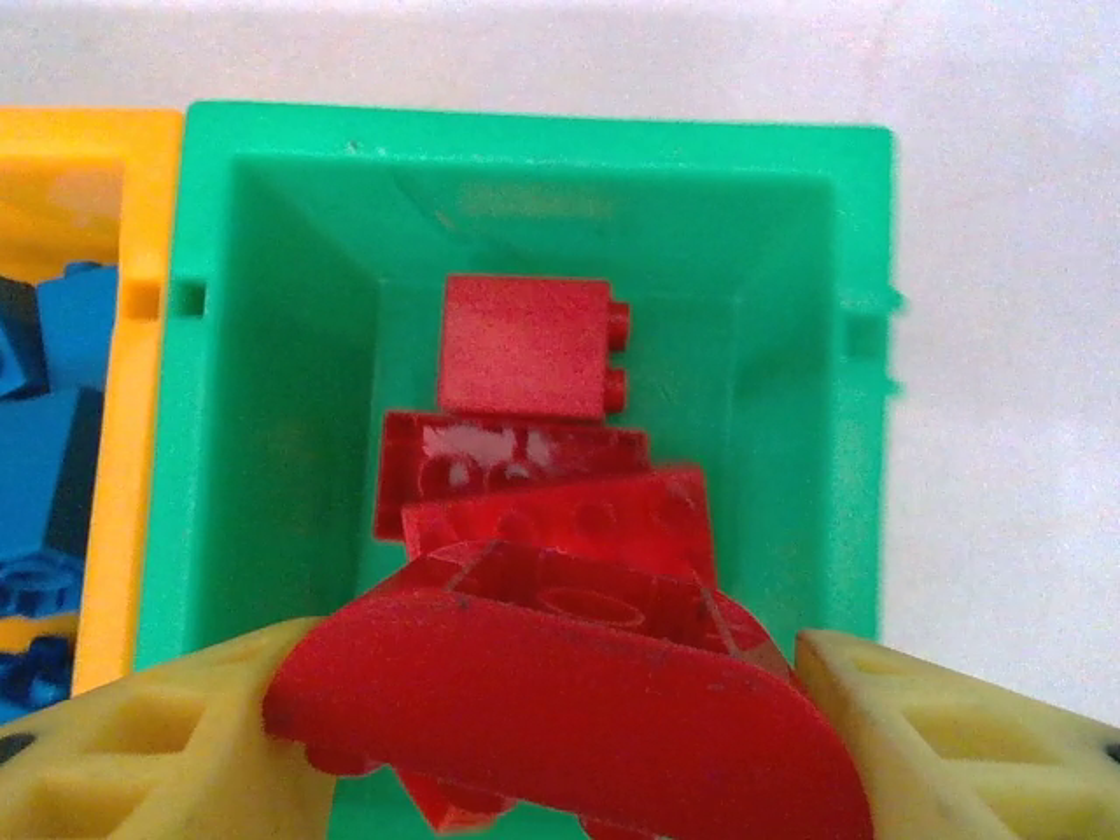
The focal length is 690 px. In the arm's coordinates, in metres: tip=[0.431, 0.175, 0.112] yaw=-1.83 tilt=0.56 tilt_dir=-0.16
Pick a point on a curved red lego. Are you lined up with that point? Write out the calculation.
Curved red lego: pixel (527, 672)
Spot straight below the gripper: (566, 665)
Gap right in the picture ≈ -0.002 m
Gap up in the picture ≈ 0.008 m
Picture right, in the arm's axes = (cos(yaw), sin(yaw)) = (cos(-1.83), sin(-1.83)) = (-0.256, -0.967)
Picture up, in the arm's axes = (-sin(yaw), cos(yaw)) = (0.967, -0.256)
Move = gap right × picture right + gap up × picture up = -0.002 × (-0.256, -0.967) + 0.008 × (0.967, -0.256) = (0.008, 0.000) m
Target = tip + move = (0.431, 0.175) + (0.008, 0.000) = (0.439, 0.175) m
Distance to move = √(0.008² + 0.000²) = 0.008 m
Lined up (within 0.02 m)? 0.008 < 0.02, so yes
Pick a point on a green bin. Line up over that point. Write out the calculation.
Green bin: pixel (247, 350)
Spot straight below the gripper: (566, 665)
Gap right in the picture ≈ -0.059 m
Gap up in the picture ≈ 0.048 m
Picture right, in the arm's axes = (cos(yaw), sin(yaw)) = (cos(-1.83), sin(-1.83)) = (-0.256, -0.967)
Picture up, in the arm's axes = (-sin(yaw), cos(yaw)) = (0.967, -0.256)
Move = gap right × picture right + gap up × picture up = -0.059 × (-0.256, -0.967) + 0.048 × (0.967, -0.256) = (0.062, 0.045) m
Target = tip + move = (0.431, 0.175) + (0.062, 0.045) = (0.493, 0.220) m
Distance to move = √(0.062² + 0.045²) = 0.077 m
Already lined up (within 0.02 m)? 0.077 ≥ 0.02, so no
